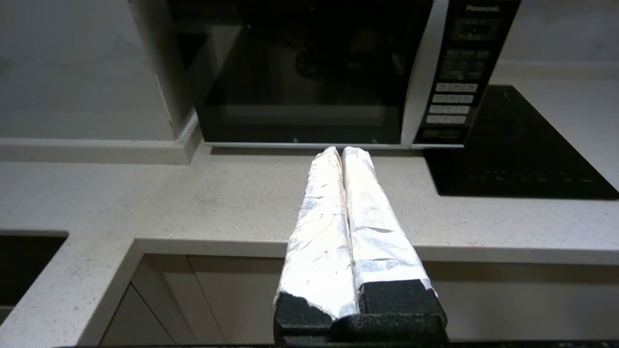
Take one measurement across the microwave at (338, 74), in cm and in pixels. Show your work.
Actual span ≈ 47.0 cm
Edges: (187, 74), (491, 74)
Span in pixels = 491 - 187 = 304 px
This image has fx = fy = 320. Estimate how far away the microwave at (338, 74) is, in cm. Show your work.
Distance from the camera = focal length × actual span / span in pixels = 320 × 47.0 / 304 = 49.5 cm
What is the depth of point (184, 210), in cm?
50.1
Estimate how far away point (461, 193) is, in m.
0.523
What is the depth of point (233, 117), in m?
0.537
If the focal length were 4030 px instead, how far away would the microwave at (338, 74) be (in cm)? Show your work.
Distance from the camera = focal length × actual span / span in pixels = 4030 × 47.0 / 304 = 623.1 cm
